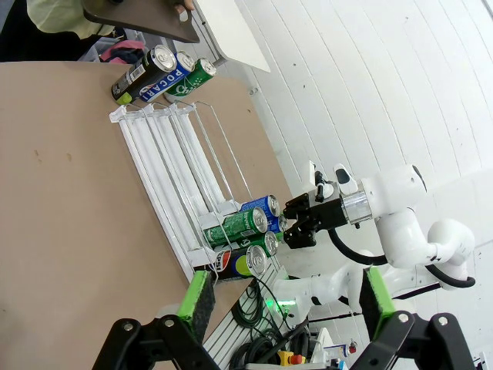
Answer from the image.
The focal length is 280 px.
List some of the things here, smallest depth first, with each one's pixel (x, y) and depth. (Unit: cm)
black soda can: [159, 61], 42.4 cm
blue soda can: [185, 65], 51.2 cm
green soda can: [240, 225], 52.6 cm
green soda can: [268, 241], 52.7 cm
white wire can rack: [173, 168], 56.4 cm
green soda can: [203, 70], 56.5 cm
blue soda can: [269, 203], 58.4 cm
blue soda can: [276, 225], 59.4 cm
red emergency stop button: [295, 359], 85.2 cm
clear plastic bin: [92, 55], 136.2 cm
pink cloth: [129, 44], 153.0 cm

